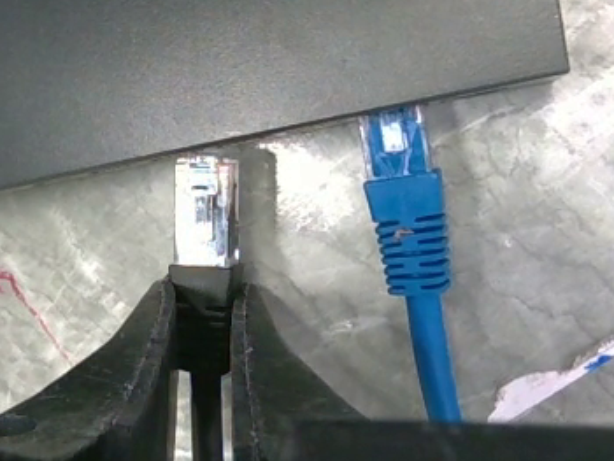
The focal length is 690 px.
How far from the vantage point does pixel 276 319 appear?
152 millimetres

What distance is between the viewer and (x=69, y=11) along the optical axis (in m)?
0.126

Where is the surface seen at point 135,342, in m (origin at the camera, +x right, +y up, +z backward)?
(-0.026, -0.017, -0.105)

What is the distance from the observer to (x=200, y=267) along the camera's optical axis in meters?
0.135

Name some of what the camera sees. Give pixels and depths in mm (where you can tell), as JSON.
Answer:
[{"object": "plug", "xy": [206, 211], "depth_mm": 133}, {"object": "blue cable", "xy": [413, 237]}]

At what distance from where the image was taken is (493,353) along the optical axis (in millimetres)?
142

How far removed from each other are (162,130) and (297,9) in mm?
33

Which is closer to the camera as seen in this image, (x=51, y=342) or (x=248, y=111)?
(x=248, y=111)

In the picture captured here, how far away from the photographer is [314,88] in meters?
0.118

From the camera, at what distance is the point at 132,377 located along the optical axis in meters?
0.091

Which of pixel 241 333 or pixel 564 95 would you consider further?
pixel 564 95

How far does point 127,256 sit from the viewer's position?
0.518 ft

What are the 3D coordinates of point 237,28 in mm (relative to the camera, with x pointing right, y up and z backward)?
(-12, 35, -120)

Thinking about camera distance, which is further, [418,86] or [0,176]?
[0,176]

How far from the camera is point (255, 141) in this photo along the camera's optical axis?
147 millimetres

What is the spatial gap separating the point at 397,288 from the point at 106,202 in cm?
7.1

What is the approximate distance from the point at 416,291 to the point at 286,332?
3.6 centimetres

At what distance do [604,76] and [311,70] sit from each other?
5.4 centimetres
